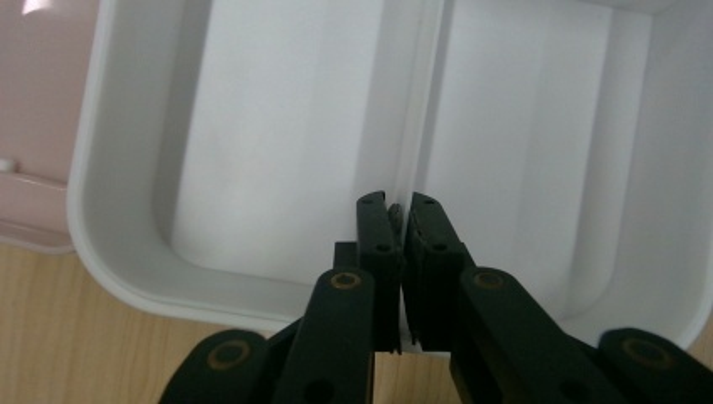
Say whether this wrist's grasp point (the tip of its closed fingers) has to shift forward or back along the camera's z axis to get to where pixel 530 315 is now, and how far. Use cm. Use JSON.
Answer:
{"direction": "back", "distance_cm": 5.1}

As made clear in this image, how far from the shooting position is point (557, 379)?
0.05m

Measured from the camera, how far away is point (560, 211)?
188 mm

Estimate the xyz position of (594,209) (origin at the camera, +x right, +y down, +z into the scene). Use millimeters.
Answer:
(123, 4, 188)

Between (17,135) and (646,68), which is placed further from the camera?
(646,68)

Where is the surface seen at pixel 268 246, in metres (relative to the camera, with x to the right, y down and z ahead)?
(-0.044, 0.022, 0.179)

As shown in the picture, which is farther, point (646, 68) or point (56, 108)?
point (646, 68)

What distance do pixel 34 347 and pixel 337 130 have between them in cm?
25.3

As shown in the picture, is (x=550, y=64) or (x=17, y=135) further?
(x=550, y=64)

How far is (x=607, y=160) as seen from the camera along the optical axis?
18.8 centimetres

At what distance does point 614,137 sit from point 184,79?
0.717ft

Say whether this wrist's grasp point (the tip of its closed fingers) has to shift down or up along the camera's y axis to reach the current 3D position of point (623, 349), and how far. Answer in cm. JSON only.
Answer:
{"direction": "down", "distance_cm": 1.7}

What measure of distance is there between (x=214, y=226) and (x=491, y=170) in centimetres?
14.1

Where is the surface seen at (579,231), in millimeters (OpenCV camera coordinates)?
(115, 15, 188)

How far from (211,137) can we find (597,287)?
0.21 m

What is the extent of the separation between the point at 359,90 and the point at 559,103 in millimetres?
103

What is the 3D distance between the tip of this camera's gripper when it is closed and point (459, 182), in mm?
85

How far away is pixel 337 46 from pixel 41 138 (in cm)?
13.8

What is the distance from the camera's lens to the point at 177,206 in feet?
0.58

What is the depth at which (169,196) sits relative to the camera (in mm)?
174

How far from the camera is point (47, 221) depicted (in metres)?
0.14

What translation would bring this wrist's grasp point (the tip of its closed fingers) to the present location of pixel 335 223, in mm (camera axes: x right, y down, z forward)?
(-20, 3, 67)

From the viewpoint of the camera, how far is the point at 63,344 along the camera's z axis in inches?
9.53

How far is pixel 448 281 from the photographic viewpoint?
3.16 inches

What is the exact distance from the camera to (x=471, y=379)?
0.229 ft
